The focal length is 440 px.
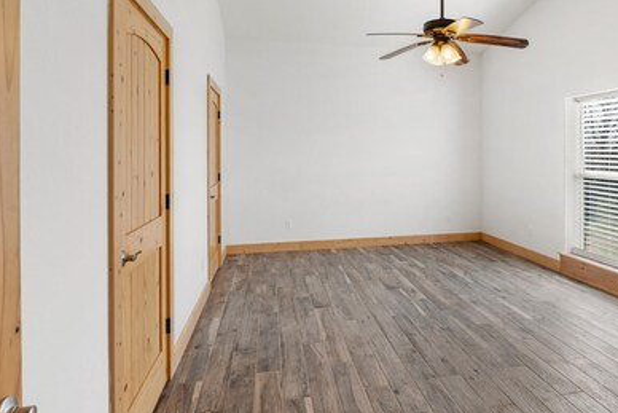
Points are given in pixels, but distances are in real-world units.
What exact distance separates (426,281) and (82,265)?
3655mm

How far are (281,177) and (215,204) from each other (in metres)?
1.17

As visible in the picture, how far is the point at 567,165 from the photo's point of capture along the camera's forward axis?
14.8ft

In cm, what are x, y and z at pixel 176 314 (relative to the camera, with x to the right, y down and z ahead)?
(-82, 68, 301)

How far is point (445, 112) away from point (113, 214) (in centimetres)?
544

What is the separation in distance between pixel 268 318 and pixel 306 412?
143cm

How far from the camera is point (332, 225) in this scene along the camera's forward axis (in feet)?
20.7

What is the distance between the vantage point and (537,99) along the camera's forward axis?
16.1 feet

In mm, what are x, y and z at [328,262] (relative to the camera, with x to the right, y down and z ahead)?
(287, 681, 5549)

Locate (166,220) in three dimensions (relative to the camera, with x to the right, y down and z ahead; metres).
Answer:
(-0.82, 0.07, 2.78)

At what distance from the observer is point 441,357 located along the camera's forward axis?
2894mm

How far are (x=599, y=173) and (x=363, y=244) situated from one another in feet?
10.6

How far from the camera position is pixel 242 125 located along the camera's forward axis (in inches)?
238

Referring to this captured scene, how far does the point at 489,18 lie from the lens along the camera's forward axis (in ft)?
17.0

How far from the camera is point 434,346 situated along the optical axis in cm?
306

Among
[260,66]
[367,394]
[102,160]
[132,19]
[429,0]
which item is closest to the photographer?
[102,160]

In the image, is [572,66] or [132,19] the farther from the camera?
[572,66]

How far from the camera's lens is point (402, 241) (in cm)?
639

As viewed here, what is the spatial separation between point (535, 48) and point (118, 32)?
4778 millimetres

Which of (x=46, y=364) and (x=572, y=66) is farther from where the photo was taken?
(x=572, y=66)

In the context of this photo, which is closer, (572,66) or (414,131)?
(572,66)

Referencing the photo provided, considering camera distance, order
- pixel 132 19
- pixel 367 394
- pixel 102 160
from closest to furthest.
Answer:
pixel 102 160
pixel 132 19
pixel 367 394

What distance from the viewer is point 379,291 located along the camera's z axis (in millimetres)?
4350
